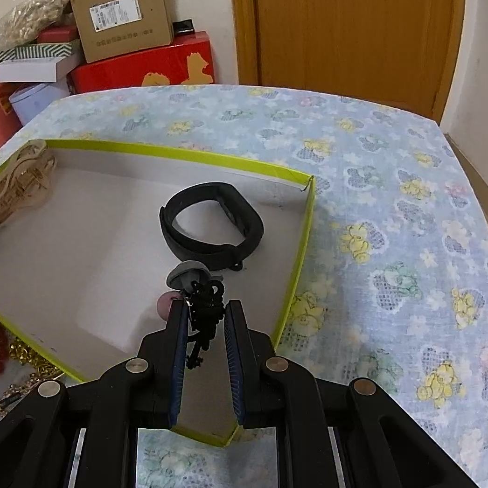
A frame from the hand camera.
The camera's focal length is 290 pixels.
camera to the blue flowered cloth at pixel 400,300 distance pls approx. 13.6cm
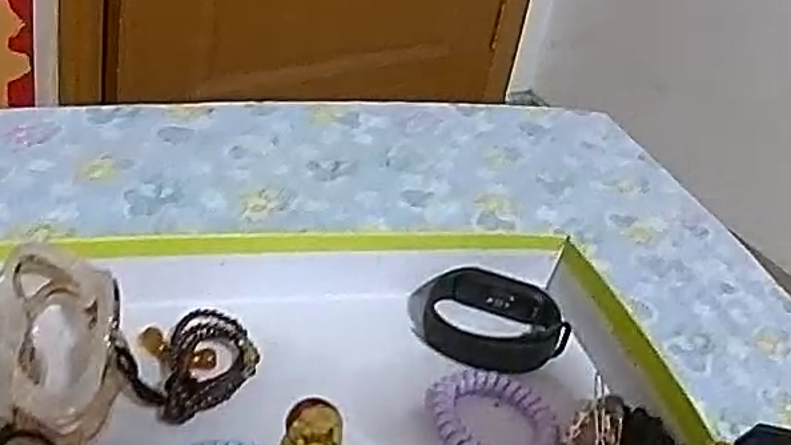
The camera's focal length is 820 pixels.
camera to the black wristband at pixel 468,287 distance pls approx. 37.5cm
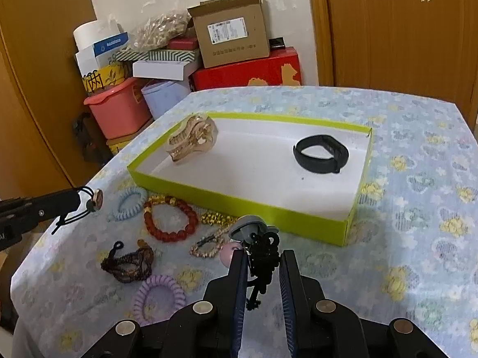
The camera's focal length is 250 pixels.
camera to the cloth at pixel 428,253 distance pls approx. 17.8cm
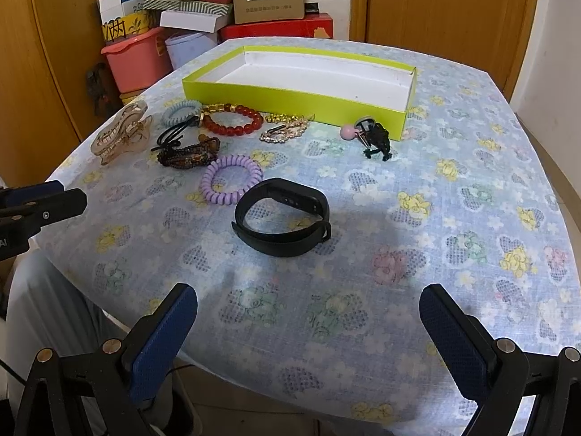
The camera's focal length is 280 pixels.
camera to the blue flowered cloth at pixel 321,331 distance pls approx. 14.1cm
